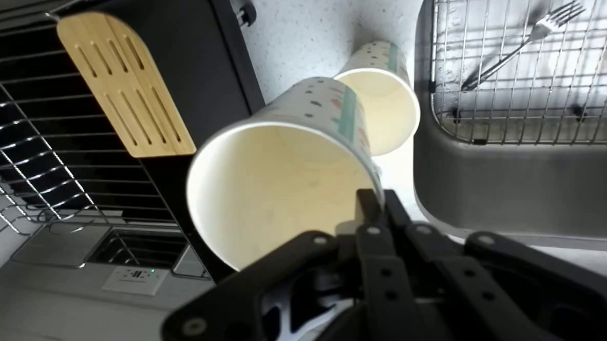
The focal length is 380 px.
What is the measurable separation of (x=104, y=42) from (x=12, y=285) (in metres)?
0.815

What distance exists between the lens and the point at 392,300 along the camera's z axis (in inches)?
3.42

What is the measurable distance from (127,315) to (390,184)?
1.795ft

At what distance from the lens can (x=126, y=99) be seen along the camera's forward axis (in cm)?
26.8

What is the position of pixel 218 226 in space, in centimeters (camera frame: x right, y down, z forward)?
(-4.1, 2.7, 18.3)

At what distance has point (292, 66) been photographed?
43.1 centimetres

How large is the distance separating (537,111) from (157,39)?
2.023 ft

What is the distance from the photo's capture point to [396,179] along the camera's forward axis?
19.67 inches

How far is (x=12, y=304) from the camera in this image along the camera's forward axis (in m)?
0.768

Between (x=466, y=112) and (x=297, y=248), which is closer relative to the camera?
(x=297, y=248)

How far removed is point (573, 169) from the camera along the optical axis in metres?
0.611

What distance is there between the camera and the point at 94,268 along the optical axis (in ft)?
2.616

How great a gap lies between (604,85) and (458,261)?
65.5 centimetres

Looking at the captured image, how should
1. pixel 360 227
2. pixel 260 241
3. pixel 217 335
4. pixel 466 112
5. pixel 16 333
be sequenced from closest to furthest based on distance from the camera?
pixel 217 335 < pixel 360 227 < pixel 260 241 < pixel 466 112 < pixel 16 333

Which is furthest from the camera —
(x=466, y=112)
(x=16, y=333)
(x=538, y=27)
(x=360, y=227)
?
(x=16, y=333)

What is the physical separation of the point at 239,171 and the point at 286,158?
0.046 m

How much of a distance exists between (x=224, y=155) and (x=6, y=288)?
0.889 metres

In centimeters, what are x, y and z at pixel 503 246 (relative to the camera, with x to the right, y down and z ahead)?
(6.2, 2.4, 11.6)

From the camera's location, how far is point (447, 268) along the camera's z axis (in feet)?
0.323

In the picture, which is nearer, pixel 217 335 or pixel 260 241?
pixel 217 335

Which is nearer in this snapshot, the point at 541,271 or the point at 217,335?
the point at 217,335

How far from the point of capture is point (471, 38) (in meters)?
0.580

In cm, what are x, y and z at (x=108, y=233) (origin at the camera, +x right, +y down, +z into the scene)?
(-29.7, 9.6, 57.6)
